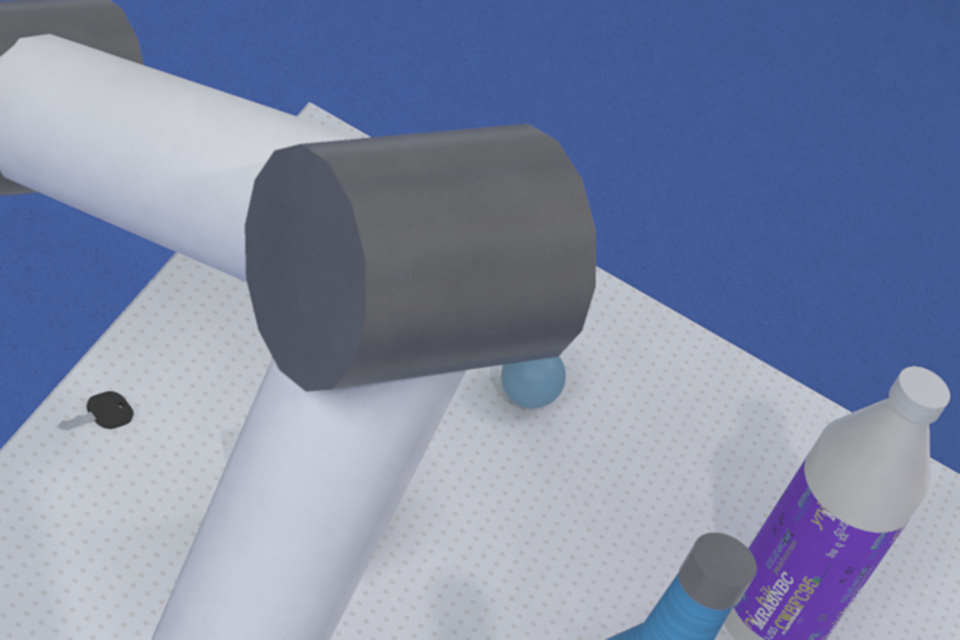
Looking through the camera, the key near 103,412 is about one hundred fifty-three centimetres away.
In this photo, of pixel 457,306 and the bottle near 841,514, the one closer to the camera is pixel 457,306.
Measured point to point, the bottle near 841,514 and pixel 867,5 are two hundred twenty-five centimetres apart.
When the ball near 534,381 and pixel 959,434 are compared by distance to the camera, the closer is the ball near 534,381.
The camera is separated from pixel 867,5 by three hundred sixty-five centimetres.
